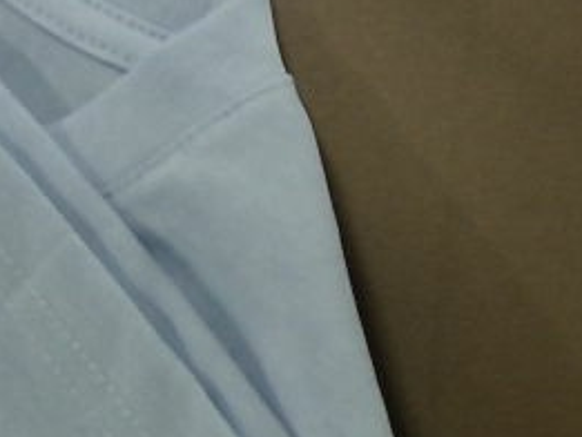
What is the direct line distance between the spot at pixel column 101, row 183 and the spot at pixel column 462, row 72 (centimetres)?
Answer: Roughly 6.9 centimeters
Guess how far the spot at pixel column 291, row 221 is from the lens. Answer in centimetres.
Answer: Roughly 18.6 centimeters
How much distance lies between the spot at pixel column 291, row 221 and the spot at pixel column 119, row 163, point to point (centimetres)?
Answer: Roughly 3.5 centimeters
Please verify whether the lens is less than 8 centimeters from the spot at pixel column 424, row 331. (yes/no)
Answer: No
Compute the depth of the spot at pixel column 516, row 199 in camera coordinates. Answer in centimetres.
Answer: Roughly 18.1 centimeters
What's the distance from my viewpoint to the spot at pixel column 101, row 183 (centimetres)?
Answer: Roughly 19.4 centimeters
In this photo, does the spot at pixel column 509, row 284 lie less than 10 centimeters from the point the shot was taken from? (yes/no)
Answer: No
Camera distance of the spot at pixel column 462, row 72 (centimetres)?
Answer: Roughly 18.6 centimeters
